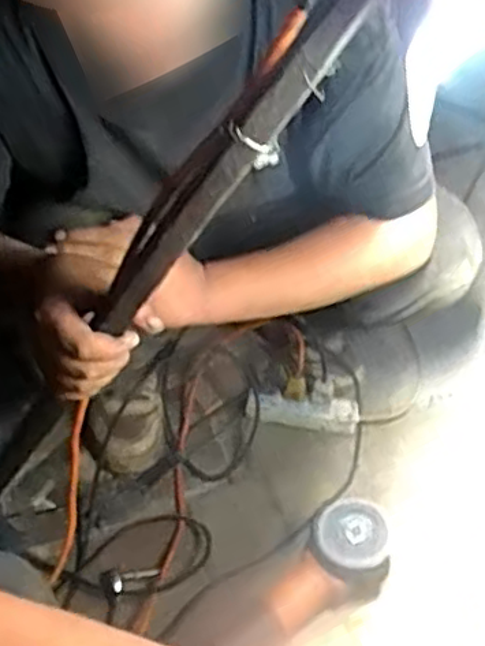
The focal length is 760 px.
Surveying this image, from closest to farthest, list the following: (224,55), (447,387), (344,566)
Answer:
1. (224,55)
2. (344,566)
3. (447,387)

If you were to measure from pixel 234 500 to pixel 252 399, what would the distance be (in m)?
0.170

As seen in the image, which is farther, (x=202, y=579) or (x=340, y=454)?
(x=340, y=454)

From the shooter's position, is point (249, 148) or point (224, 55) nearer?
point (249, 148)

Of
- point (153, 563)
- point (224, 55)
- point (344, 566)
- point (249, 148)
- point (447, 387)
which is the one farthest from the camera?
point (447, 387)

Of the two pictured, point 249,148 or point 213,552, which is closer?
point 249,148

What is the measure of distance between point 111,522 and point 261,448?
233 mm

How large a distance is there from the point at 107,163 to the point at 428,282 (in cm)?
36.8

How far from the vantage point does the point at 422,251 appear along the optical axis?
805 mm

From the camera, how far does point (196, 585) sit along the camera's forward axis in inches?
36.80

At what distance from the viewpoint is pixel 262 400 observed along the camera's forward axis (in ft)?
3.742

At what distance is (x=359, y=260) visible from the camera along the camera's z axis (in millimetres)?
794

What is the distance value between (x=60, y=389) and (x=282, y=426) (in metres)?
0.532

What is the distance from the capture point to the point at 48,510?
103.7cm

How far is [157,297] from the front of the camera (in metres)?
0.765

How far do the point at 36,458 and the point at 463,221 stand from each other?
65.9 cm

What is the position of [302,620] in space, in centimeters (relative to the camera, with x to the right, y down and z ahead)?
(7.2, 36.2, 89.4)

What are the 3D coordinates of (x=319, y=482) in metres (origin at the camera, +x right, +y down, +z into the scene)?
(0.107, 0.223, 1.046)

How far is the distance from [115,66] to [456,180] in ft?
3.495

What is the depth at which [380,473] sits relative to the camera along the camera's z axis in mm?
1079

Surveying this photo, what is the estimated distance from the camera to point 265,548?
3.303ft

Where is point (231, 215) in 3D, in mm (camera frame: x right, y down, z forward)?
(-11, -122, 902)

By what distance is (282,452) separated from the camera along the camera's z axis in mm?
1068
